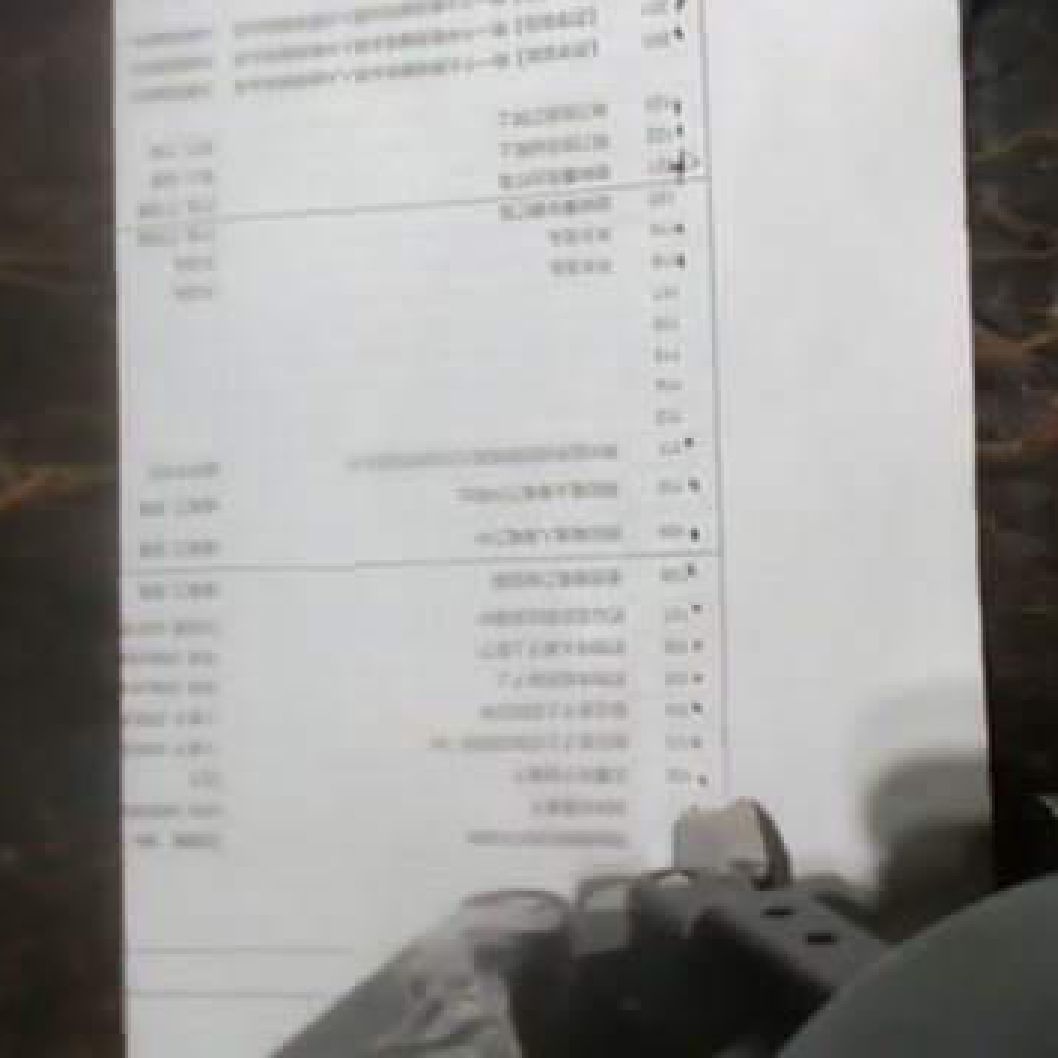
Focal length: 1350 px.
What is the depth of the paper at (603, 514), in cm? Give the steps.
Physical size: about 15.0 cm
Opposite edges: (124, 521), (973, 510)
Apparent size = sqrt((973 - 124)^2 + (521 - 510)^2) = 849 px
Depth = focal length * physical size / apparent size = 1350 * 15.0 / 849 = 23.9 cm
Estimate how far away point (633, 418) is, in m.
0.229
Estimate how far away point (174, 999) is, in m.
0.239
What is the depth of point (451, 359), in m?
0.235
